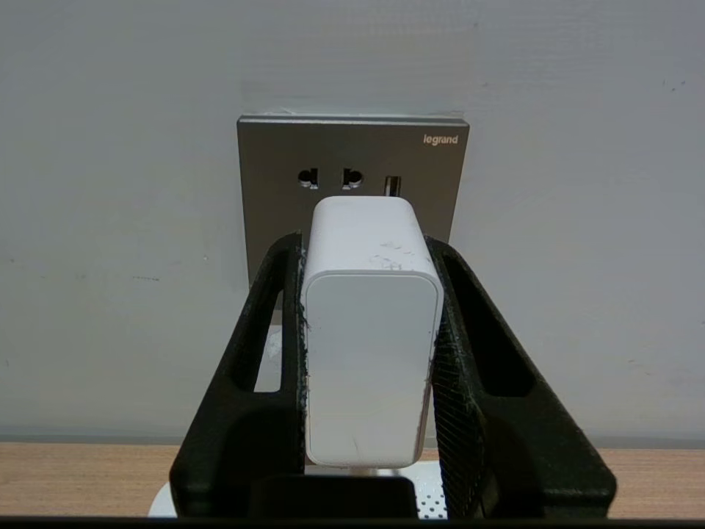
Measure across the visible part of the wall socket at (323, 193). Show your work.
Actual span: about 8.0 cm
Edge pixels: (242, 198), (459, 185)
Span in the image = sqrt((459 - 242)^2 + (198 - 185)^2) = 217 px
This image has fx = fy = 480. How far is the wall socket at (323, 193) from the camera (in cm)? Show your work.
Depth = focal length * actual span / span in the image = 480 * 8.0 / 217 = 17.7 cm
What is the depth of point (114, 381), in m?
0.23
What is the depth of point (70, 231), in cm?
18.7
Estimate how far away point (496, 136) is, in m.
0.17
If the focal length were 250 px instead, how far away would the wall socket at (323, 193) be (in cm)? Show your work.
Depth = focal length * actual span / span in the image = 250 * 8.0 / 217 = 9.2 cm
